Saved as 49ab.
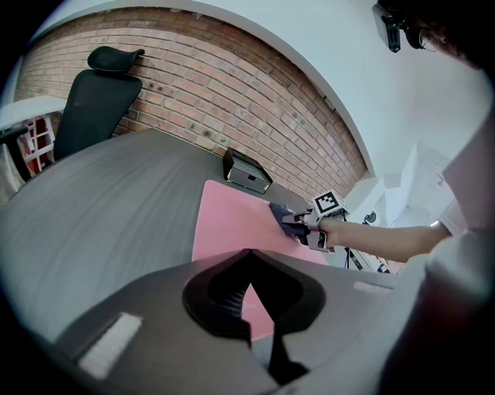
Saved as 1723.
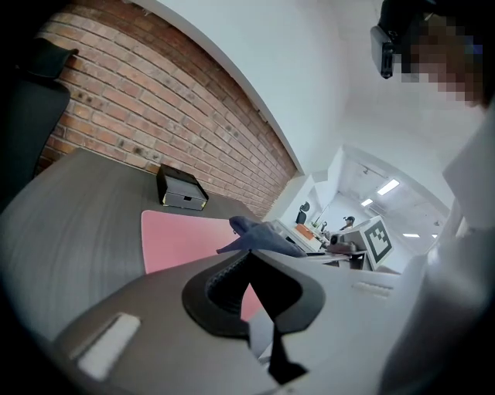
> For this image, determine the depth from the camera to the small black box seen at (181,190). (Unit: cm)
It's roughly 46.1 centimetres from the lens.
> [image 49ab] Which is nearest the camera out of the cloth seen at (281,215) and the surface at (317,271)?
The surface at (317,271) is nearer the lens.
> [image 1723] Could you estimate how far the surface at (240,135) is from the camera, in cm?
The depth is 74.6 centimetres.
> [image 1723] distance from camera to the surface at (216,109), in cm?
About 55.6 centimetres from the camera.
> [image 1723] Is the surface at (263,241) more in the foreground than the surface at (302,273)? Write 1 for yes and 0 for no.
0
